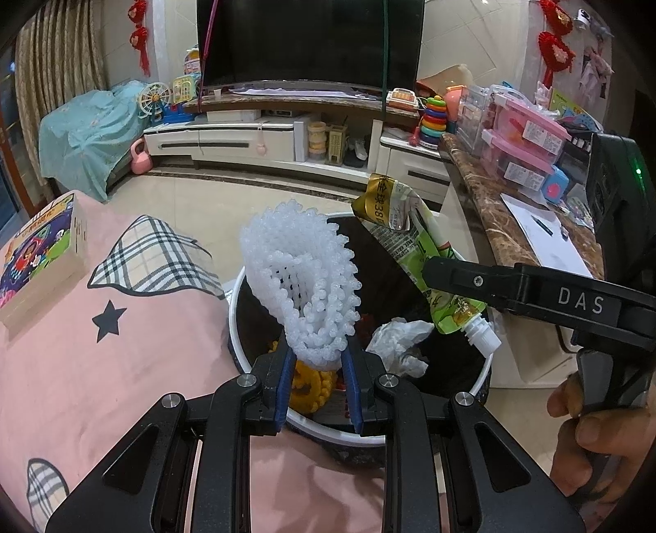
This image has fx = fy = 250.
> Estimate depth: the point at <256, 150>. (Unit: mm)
About 1161 millimetres
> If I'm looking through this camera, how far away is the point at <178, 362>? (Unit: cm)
About 16.0 centimetres
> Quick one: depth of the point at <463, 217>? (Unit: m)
About 0.477 metres
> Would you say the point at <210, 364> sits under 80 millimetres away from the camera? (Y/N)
N
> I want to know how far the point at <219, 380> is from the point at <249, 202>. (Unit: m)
About 1.097 metres
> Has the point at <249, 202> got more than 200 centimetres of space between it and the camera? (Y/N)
N
